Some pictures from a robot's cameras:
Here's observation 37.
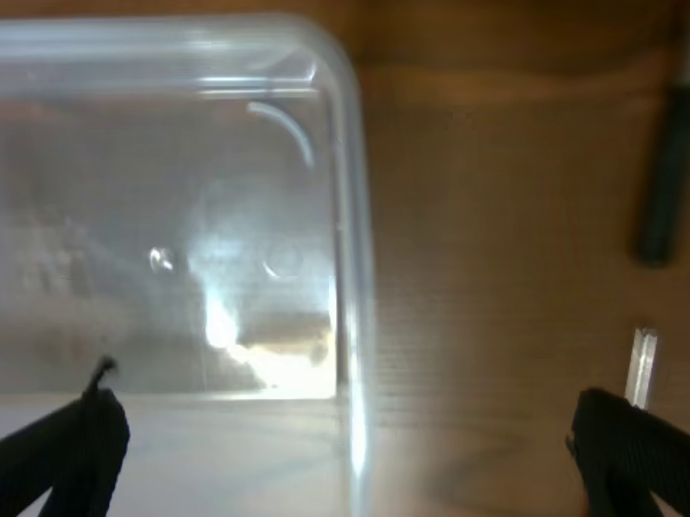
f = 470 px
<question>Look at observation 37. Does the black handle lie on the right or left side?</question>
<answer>Right.</answer>
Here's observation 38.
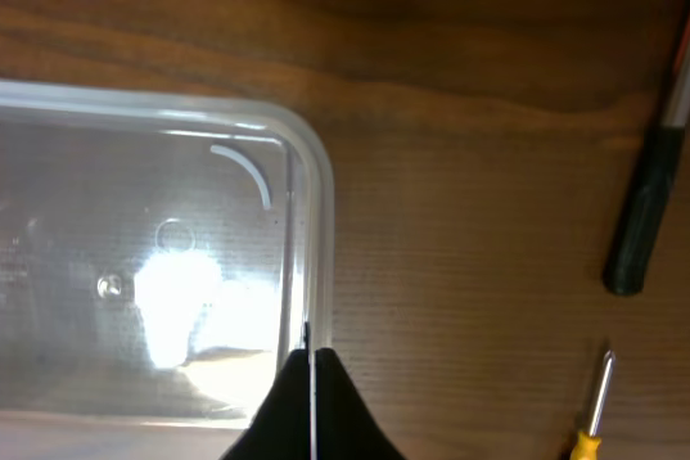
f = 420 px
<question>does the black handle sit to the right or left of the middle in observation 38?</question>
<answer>Right.</answer>
